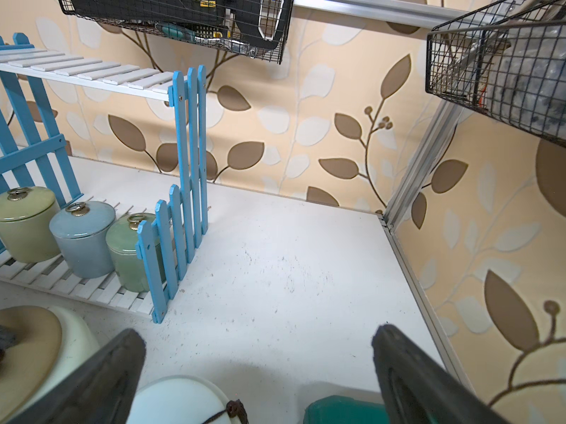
Question: How long is a straight line from the fingertips to the yellow-green canister?
Answer: 42 centimeters

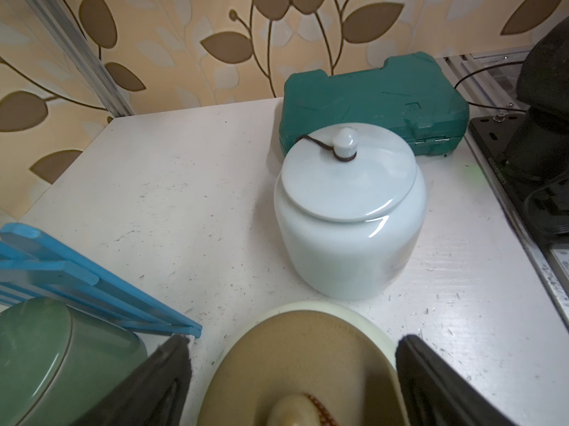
Question: How long is a straight line from the fingertips to the cream canister at (298, 372)?
Answer: 2 centimeters

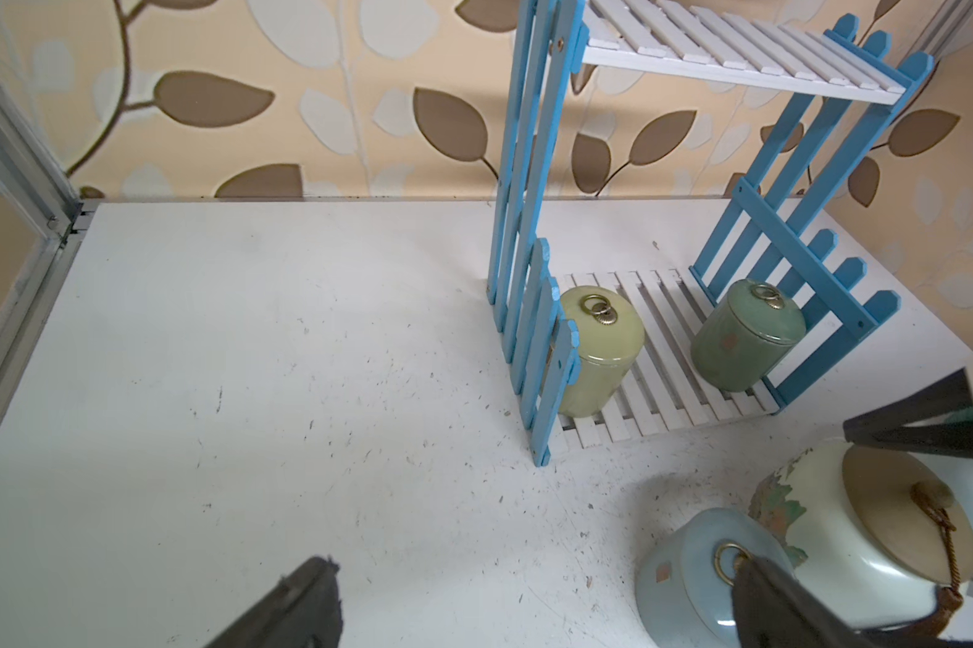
Question: How long is a straight line from the fingertips to the cream canister at (866, 539)?
Answer: 30 centimeters

